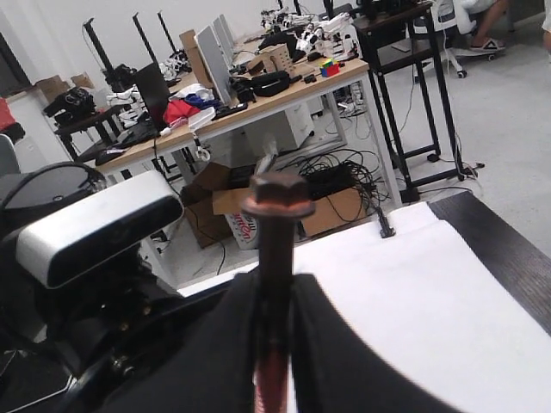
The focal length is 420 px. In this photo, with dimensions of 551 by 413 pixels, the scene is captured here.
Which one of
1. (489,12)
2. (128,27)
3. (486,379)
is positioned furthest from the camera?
(128,27)

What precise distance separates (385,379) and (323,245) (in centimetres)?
63.2

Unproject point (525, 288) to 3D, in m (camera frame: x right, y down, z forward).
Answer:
(0.285, 0.115, 0.487)

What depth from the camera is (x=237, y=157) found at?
342.6 centimetres

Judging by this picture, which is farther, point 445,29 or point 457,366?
point 445,29

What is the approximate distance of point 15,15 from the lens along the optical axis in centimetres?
426.2

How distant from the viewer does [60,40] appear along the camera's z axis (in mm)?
4583

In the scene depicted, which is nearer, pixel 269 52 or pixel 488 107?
pixel 269 52

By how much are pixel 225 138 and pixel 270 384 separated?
3.55m

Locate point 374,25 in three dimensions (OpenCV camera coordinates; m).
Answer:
(0.423, -0.695, 1.824)

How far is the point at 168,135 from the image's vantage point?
5.880ft

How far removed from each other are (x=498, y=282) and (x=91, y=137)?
8.588 ft

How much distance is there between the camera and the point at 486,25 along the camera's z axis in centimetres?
353.0

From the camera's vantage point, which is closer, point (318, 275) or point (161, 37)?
point (318, 275)

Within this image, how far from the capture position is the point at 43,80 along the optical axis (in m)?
4.25

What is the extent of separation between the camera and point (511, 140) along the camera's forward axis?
2282 millimetres

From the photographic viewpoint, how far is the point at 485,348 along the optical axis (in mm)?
439

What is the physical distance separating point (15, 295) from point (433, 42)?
6.317 ft

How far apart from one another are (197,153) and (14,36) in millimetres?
3618

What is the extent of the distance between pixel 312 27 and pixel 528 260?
5.546 feet

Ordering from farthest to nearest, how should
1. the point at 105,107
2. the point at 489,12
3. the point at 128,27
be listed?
the point at 128,27 → the point at 489,12 → the point at 105,107

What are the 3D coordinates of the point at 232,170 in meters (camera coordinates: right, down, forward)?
(-0.243, -0.092, 2.317)

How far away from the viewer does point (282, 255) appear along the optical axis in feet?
0.34
